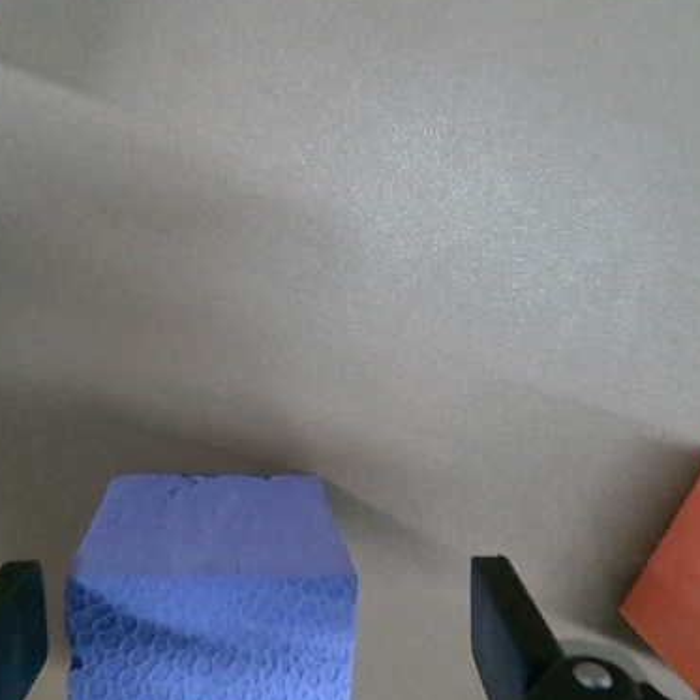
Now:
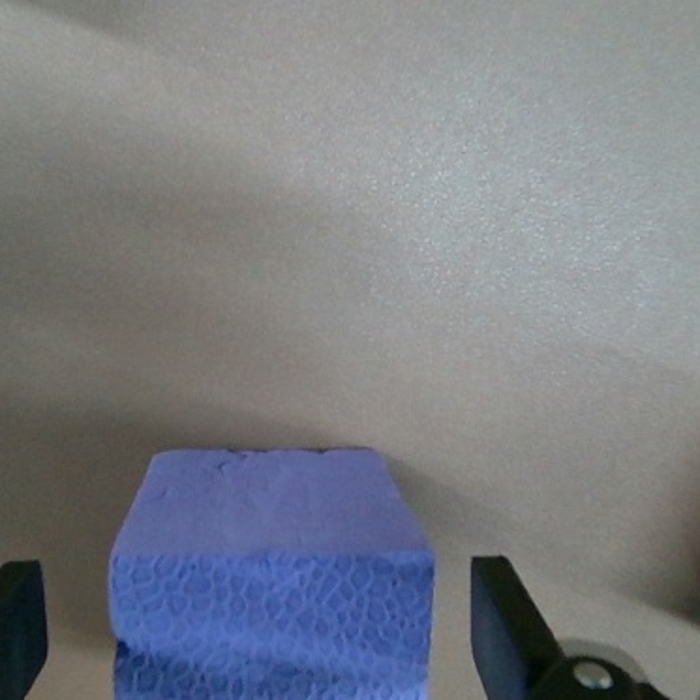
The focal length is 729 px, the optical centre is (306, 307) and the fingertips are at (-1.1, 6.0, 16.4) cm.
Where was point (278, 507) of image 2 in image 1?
[222, 532]
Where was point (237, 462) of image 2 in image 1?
[188, 487]
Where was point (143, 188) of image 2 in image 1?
[116, 194]
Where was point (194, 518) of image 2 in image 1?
[145, 542]
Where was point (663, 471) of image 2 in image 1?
[580, 498]
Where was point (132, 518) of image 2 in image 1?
[88, 542]
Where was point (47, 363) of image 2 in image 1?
[25, 356]
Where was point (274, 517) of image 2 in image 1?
[218, 541]
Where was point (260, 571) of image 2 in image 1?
[202, 592]
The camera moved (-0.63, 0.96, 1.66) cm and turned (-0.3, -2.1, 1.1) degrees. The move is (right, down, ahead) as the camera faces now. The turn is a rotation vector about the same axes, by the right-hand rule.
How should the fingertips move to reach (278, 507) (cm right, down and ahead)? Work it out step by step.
Same point in image 1: (222, 532)
Lens distortion: small
Without the rotation = (222, 532) rotated by (0.3, 2.1, -1.1) degrees = (253, 528)
Parallax in x = 253 - 278 = -25 px
Pixels from centre = 253 - 306 = -53 px
Depth = (focal length · move right - pixels from centre · move ahead) / parallax = (729 · (-0.63) - (-53) · 1.66) / (-25) = (-459.27 - (-87.98)) / (-25) = -371.29 / (-25) = 14.9 cm
Right of the camera = (x - centre x) · depth / focal length = (278 - 306) · 14.9 / 729 = -0.6 cm
Down from the camera = (y - centre y) · depth / focal length = (507 - 307) · 14.9 / 729 = 4.1 cm
From the fingertips = (right, down, depth) - fingertips = (-0.6, 4.1, 14.9) - (-1.1, 6.0, 16.4) = (0.5, -1.9, -1.5) cm
Would the fingertips close on that exact spot? no
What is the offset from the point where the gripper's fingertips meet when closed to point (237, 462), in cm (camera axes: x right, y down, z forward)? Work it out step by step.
Same point in image 1: (188, 487)
Lens distortion: small
Without the rotation = (188, 487) rotated by (0.3, 2.1, -1.1) degrees = (219, 484)
Parallax in y = 484 - 462 = 22 px
Pixels from centre = 484 - 307 = 177 px
Depth = (focal length · move down - pixels from centre · move ahead) / parallax = (729 · 0.96 - 177 · 1.66) / 22 = (699.84 - 293.82) / 22 = 406.02 / 22 = 18.5 cm
Right of the camera = (x - centre x) · depth / focal length = (237 - 306) · 18.5 / 729 = -1.8 cm
Down from the camera = (y - centre y) · depth / focal length = (462 - 307) · 18.5 / 729 = 3.9 cm
From the fingertips = (right, down, depth) - fingertips = (-1.8, 3.9, 18.5) - (-1.1, 6.0, 16.4) = (-0.7, -2.1, 2.1) cm
Would the fingertips close on that exact spot? no
